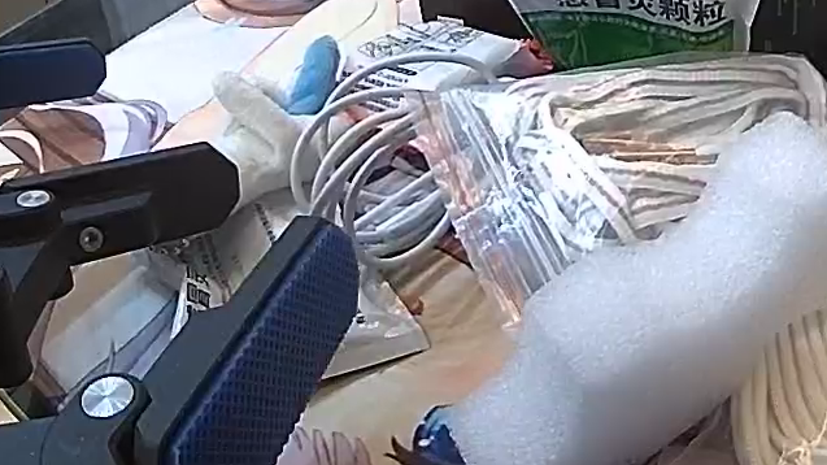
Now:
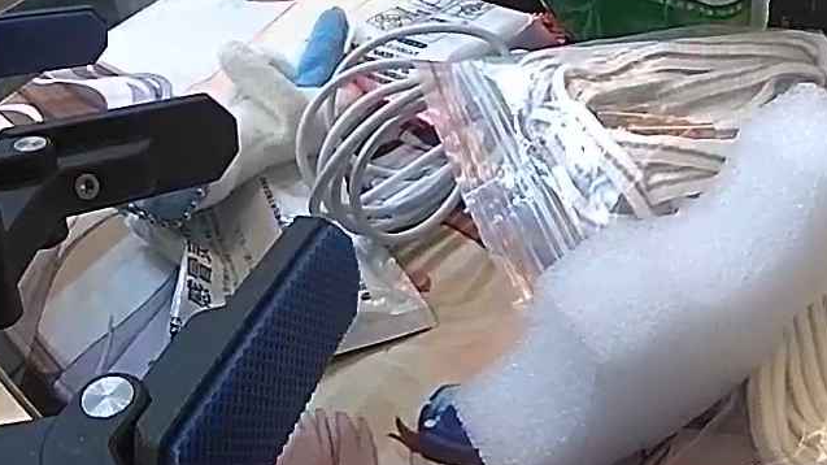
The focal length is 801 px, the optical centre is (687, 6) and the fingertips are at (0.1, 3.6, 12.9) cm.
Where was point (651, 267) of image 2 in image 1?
[633, 291]
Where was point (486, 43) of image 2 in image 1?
[473, 71]
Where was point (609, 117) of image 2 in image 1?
[594, 144]
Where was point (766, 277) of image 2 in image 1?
[745, 300]
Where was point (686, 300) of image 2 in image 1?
[667, 323]
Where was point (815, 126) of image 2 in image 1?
[791, 154]
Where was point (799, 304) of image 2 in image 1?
[778, 324]
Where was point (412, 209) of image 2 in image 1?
[404, 234]
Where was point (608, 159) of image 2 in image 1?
[592, 185]
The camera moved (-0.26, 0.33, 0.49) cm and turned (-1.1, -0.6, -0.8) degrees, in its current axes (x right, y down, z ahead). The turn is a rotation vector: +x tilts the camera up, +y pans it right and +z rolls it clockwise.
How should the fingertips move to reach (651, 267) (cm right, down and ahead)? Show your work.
In image 1: (633, 291)
Lens distortion: too large to triangulate
Depth ≈ 12.8 cm
Right of the camera = (x − centre x) × depth ÷ focal length = (651 − 687) × 12.8 ÷ 801 = -0.6 cm
Down from the camera = (y − centre y) × depth ÷ focal length = (267 − 6) × 12.8 ÷ 801 = 4.2 cm
From the fingertips = (right, down, depth) − fingertips = (-0.6, 4.2, 12.8) − (0.1, 3.6, 12.9) = (-0.7, 0.6, -0.1) cm
Is that point where the fingertips would close? yes
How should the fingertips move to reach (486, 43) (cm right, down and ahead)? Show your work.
In image 1: (473, 71)
Lens distortion: small
Corrected for the turn = (473, 71) rotated by (1.1, 0.6, 0.8) degrees = (481, 52)
Disparity in y = 52 − 43 = 9 px, too small to triangulate
Depth ≈ 23.4 cm
Right of the camera = (x − centre x) × depth ÷ focal length = (486 − 687) × 23.4 ÷ 801 = -5.9 cm
Down from the camera = (y − centre y) × depth ÷ focal length = (43 − 6) × 23.4 ÷ 801 = 1.1 cm
From the fingertips = (right, down, depth) − fingertips = (-5.9, 1.1, 23.4) − (0.1, 3.6, 12.9) = (-6.0, -2.5, 10.5) cm
Is that point where the fingertips would close? no
